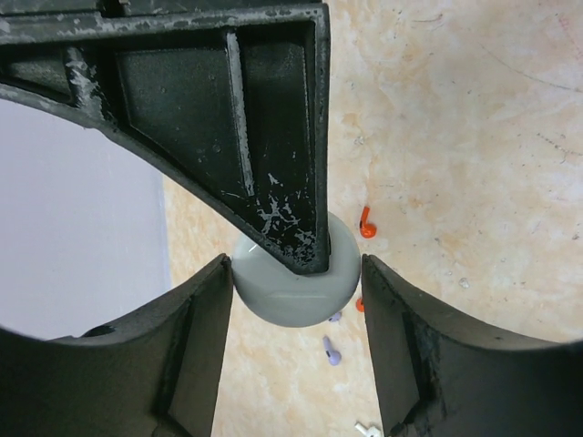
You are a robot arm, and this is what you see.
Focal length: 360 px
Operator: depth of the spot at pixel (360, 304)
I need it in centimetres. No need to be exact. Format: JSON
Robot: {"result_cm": 38}
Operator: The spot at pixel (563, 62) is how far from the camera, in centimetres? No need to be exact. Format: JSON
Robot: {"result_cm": 25}
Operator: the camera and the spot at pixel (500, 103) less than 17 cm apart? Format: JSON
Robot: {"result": false}
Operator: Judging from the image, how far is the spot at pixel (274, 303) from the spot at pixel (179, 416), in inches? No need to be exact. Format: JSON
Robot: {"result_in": 2}
